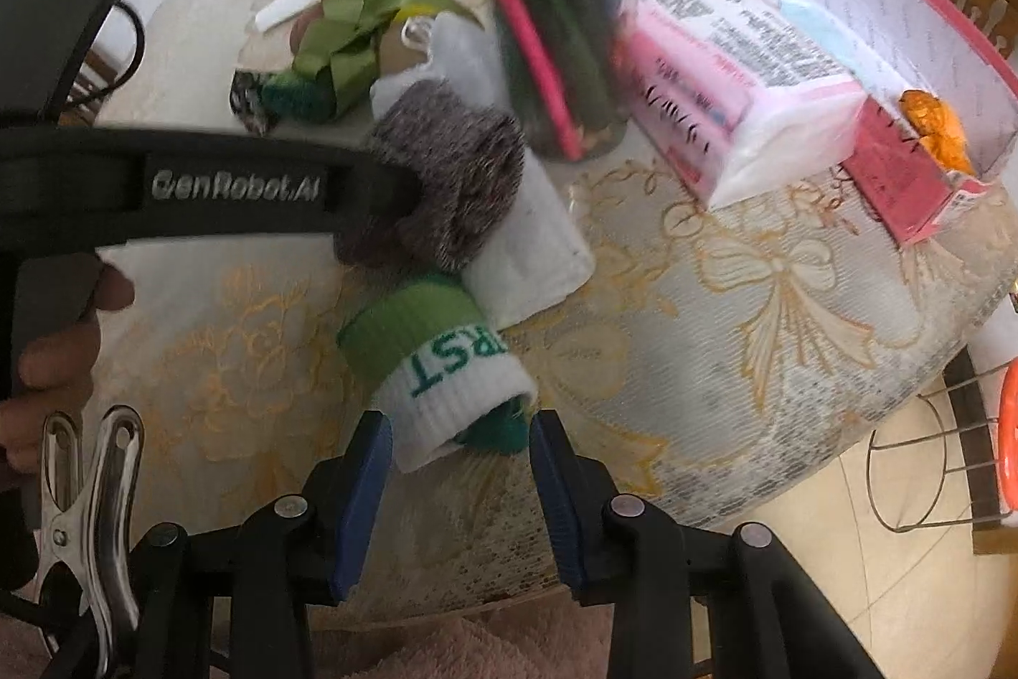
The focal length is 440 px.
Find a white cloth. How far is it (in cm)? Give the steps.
Location: (535, 259)
Edges: (461, 273), (567, 211)
Span in the image = √((567 - 461)² + (273 - 211)²) = 123 px
True span ≈ 4.7 cm
Distance from the camera = focal length · true span / span in the image = 440 · 4.7 / 123 = 16.8 cm
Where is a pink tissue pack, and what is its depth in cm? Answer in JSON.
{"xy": [742, 103], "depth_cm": 12.3}
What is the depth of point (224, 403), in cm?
18.3
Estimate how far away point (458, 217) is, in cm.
14.8
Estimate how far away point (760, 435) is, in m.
0.132
